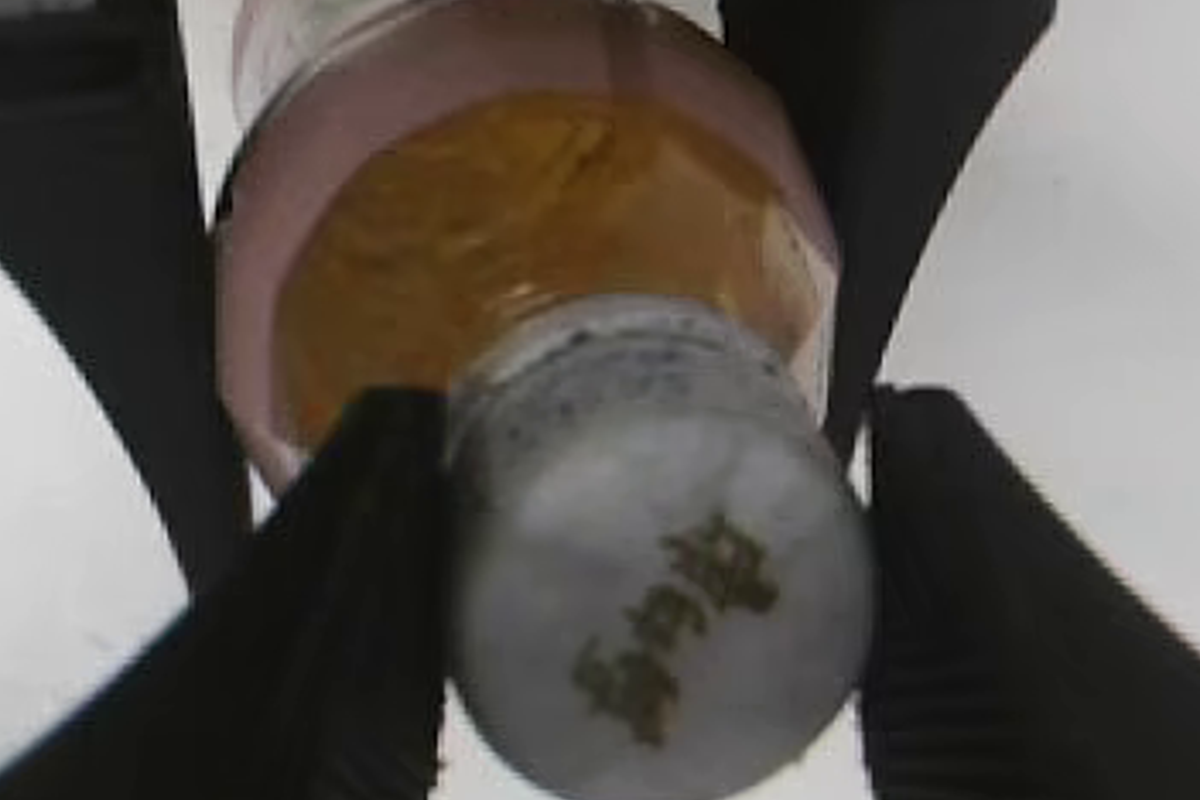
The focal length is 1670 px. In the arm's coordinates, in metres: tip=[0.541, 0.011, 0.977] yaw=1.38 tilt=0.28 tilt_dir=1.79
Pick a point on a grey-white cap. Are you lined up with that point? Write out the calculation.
Grey-white cap: pixel (654, 596)
Spot straight below the gripper: (662, 526)
Offset right in the picture: about -0.005 m
Offset up in the picture: about 0.006 m, ignoring height (the point only appears below the landing spot because of the viewpoint)
Picture right, in the arm's axes = (cos(yaw), sin(yaw)) = (cos(1.38), sin(1.38)) = (0.190, 0.982)
Picture up, in the arm's axes = (-sin(yaw), cos(yaw)) = (-0.982, 0.190)
Move = offset right * picture right + offset up * picture up = -0.005 * (0.190, 0.982) + 0.006 * (-0.982, 0.190) = (-0.007, -0.004) m
Goal = tip + move = (0.541, 0.011) + (-0.007, -0.004) = (0.534, 0.007) m
Length of the move = sqrt((-0.007)^2 + (-0.004)^2) = 0.008 m
Lined up (within 0.02 m)? 0.008 < 0.02, so yes
